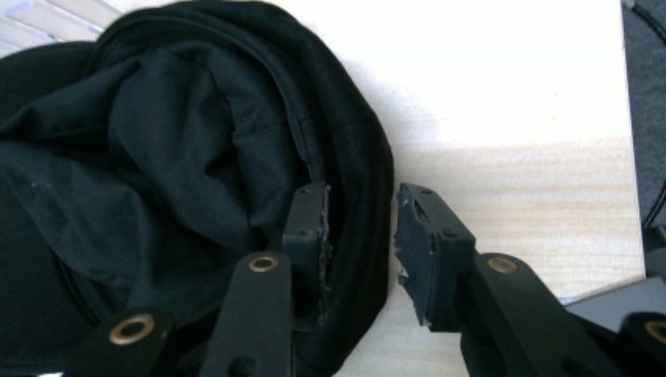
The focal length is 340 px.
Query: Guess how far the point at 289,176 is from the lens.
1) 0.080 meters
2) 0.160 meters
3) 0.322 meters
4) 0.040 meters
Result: 2) 0.160 meters
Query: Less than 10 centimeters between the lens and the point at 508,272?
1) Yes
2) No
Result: 1) Yes
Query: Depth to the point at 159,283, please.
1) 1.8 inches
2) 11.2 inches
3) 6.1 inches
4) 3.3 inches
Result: 3) 6.1 inches
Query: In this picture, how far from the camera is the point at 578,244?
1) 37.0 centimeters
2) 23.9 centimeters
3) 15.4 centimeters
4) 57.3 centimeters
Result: 3) 15.4 centimeters
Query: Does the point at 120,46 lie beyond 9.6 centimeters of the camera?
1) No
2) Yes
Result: 2) Yes
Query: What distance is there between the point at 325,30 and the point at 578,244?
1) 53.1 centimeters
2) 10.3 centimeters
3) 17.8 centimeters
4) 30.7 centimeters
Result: 3) 17.8 centimeters
